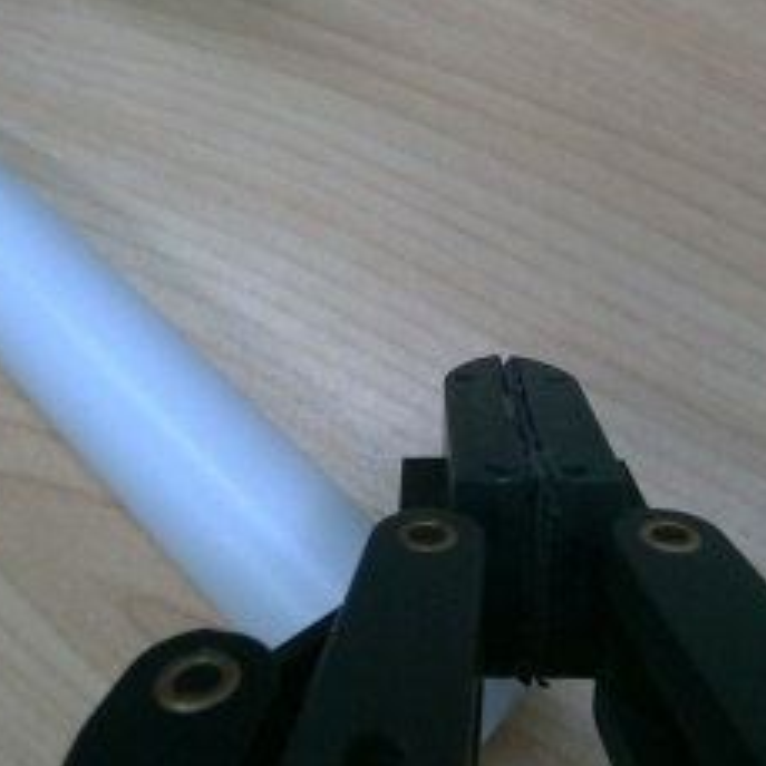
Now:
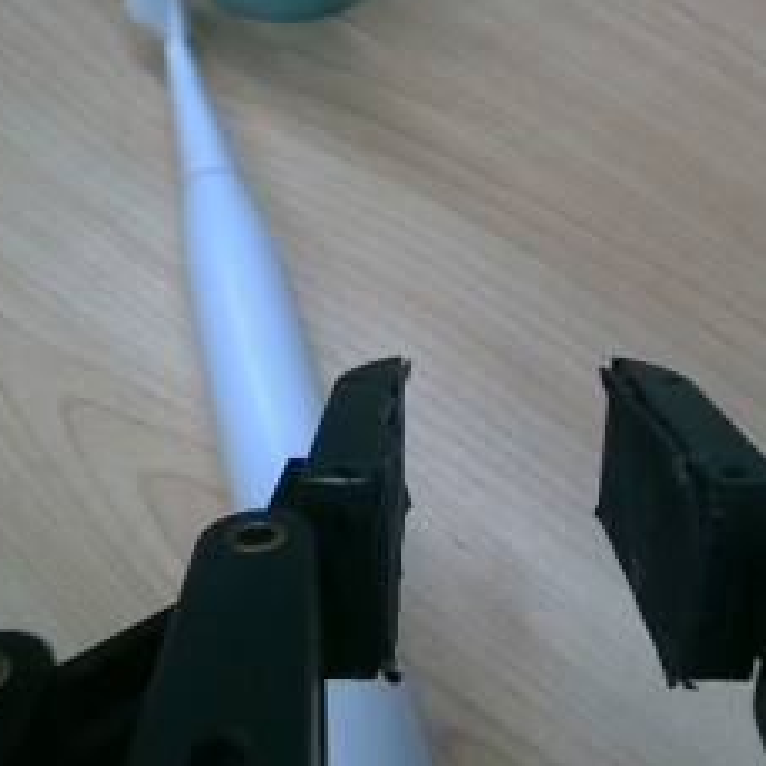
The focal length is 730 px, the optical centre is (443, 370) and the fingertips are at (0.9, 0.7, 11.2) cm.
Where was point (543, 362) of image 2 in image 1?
[471, 267]
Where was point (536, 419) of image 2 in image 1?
[469, 341]
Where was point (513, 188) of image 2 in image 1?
[416, 57]
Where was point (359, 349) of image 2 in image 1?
[230, 281]
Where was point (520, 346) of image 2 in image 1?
[439, 250]
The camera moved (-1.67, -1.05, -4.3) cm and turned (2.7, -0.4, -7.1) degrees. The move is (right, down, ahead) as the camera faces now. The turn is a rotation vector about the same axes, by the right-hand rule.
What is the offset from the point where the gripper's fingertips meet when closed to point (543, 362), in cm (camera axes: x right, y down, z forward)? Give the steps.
Match in image 1: (471, 267)
Lens distortion: small
With the camera's turn undone = (471, 267) rotated by (-2.7, 0.4, 7.1) degrees = (486, 306)
Parallax in x = 486 - 543 = -57 px
Pixels from centre = 486 - 443 = 43 px
Depth = (focal length · move right - pixels from centre · move ahead) / parallax = (730 · (-1.67) - 43 · (-4.3)) / (-57) = (-1219.1 - (-184.9)) / (-57) = -1034.2 / (-57) = 18.1 cm
Right of the camera = (x - centre x) · depth / focal length = (543 - 443) · 18.1 / 730 = 2.5 cm
Down from the camera = (y - centre y) · depth / focal length = (362 - 370) · 18.1 / 730 = -0.2 cm
From the fingertips = (right, down, depth) - fingertips = (2.5, -0.2, 18.1) - (0.9, 0.7, 11.2) = (1.6, -0.9, 6.9) cm
Between the fingers? no
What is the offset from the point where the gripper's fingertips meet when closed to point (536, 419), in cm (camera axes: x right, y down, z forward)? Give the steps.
Match in image 1: (469, 341)
Lens distortion: small
With the camera's turn undone = (469, 341) rotated by (-2.7, 0.4, 7.1) degrees = (475, 379)
Parallax in x = 475 - 536 = -61 px
Pixels from centre = 475 - 443 = 32 px
Depth = (focal length · move right - pixels from centre · move ahead) / parallax = (730 · (-1.67) - 32 · (-4.3)) / (-61) = (-1219.1 - (-137.6)) / (-61) = -1081.5 / (-61) = 17.7 cm
Right of the camera = (x - centre x) · depth / focal length = (536 - 443) · 17.7 / 730 = 2.3 cm
Down from the camera = (y - centre y) · depth / focal length = (419 - 370) · 17.7 / 730 = 1.2 cm
From the fingertips = (right, down, depth) - fingertips = (2.3, 1.2, 17.7) - (0.9, 0.7, 11.2) = (1.4, 0.5, 6.5) cm
Between the fingers? no
